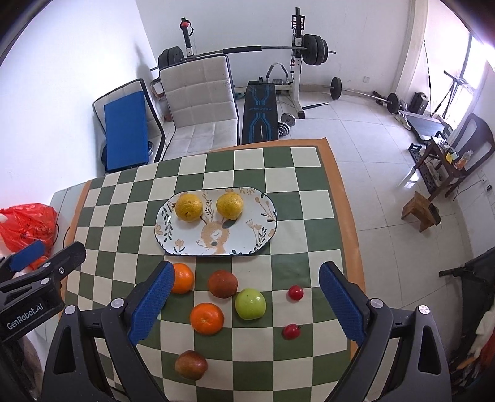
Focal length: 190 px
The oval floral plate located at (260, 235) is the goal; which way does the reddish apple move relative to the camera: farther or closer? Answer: Farther
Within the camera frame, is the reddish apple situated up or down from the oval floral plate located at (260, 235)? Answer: Down
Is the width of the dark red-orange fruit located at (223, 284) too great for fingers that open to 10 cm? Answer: No
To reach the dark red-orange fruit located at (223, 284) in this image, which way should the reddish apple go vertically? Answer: Up
